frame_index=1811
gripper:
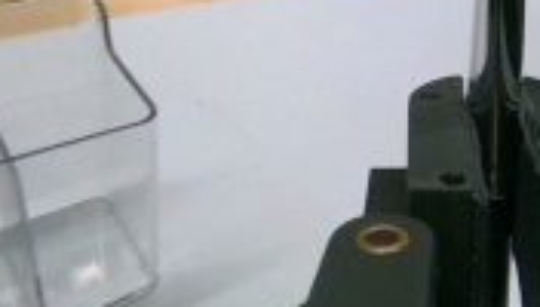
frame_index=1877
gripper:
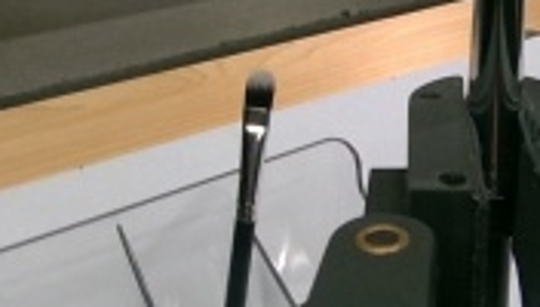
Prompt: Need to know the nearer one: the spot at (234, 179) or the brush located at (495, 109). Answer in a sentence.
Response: I'd say the brush located at (495, 109).

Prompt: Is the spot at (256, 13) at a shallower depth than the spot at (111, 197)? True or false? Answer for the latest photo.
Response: False.

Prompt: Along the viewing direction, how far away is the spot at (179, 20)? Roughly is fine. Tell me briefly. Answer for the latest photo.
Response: 1.64 m from the camera.

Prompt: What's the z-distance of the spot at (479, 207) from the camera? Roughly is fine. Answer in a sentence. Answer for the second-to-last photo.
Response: It's roughly 0.08 m from the lens.

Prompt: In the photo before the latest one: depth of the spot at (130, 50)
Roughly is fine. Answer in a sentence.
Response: It's roughly 0.40 m from the lens.

